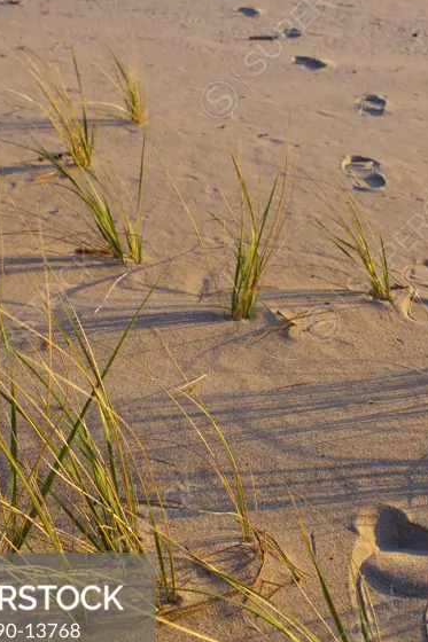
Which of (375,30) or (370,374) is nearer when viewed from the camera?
(370,374)

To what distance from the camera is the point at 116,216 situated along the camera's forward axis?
7.70 feet

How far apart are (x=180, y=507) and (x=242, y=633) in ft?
0.88

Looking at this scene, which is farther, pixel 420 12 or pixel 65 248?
pixel 420 12

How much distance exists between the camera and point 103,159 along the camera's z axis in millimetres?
2699

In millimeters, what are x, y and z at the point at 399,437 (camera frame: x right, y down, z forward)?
(363, 224, 1570)

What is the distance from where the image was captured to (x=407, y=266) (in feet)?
7.07

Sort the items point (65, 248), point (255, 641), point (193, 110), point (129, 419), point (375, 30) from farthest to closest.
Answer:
point (375, 30)
point (193, 110)
point (65, 248)
point (129, 419)
point (255, 641)

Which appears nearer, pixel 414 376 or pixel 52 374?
pixel 52 374

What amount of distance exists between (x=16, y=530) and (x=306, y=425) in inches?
24.3

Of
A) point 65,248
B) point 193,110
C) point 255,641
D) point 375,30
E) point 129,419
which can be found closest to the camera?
point 255,641

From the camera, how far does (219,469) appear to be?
150cm

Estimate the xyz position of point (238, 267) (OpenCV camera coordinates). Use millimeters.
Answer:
(58, -128, 1874)

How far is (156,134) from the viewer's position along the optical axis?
9.59ft

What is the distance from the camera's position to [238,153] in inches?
106

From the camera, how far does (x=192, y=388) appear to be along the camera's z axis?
1685 millimetres

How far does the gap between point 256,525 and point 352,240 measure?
1084mm

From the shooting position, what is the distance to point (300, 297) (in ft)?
6.61

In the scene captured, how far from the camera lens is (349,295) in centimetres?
203

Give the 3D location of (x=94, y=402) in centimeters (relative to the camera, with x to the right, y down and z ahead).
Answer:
(-24, 16, 163)

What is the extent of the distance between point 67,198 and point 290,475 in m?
1.32

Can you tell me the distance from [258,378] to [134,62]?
2.41m

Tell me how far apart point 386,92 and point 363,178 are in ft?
3.24
